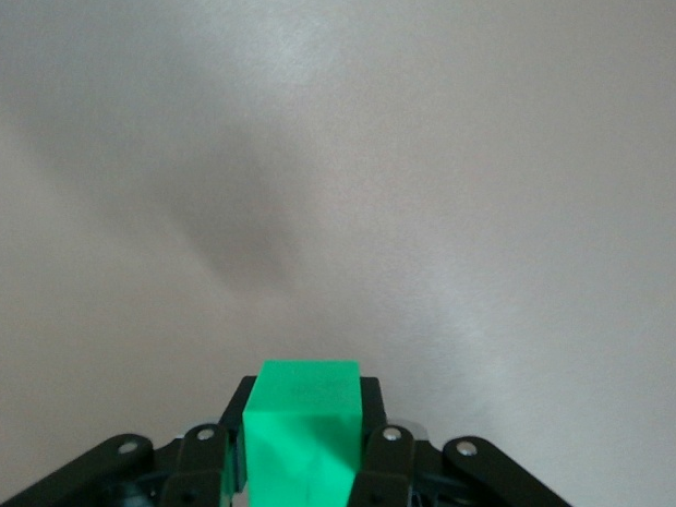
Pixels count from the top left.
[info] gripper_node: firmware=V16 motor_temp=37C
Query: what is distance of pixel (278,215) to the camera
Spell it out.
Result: Twenty-three centimetres
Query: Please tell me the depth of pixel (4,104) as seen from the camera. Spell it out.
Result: Twenty-two centimetres
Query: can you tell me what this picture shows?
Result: a black robot gripper is holding a bright green block in front of a plain greyish surface.
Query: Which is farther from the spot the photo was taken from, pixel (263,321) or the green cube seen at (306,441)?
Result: Pixel (263,321)
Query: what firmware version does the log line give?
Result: the log gives firmware version V16.
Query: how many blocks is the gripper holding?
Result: the gripper is holding one block.
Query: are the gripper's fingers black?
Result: yes, they're black.
